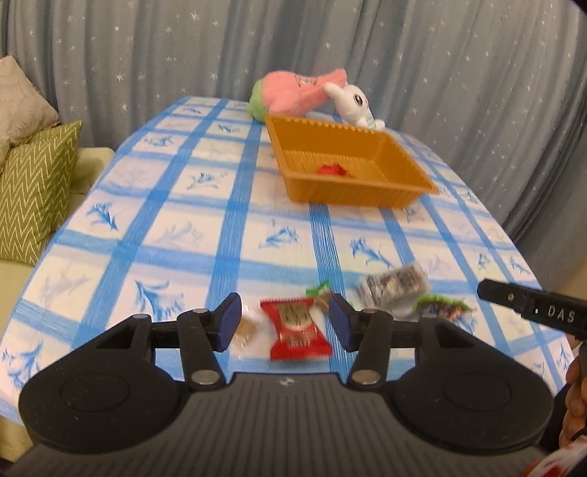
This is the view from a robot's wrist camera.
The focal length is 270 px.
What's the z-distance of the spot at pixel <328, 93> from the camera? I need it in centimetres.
approximately 56.9 cm

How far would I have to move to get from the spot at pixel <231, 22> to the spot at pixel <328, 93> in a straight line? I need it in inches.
approximately 16.4 in

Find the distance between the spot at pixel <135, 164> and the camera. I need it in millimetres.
approximately 400 mm

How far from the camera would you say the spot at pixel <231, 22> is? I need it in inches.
approximately 25.2 in

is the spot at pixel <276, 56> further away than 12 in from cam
yep

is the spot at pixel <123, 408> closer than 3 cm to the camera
nope

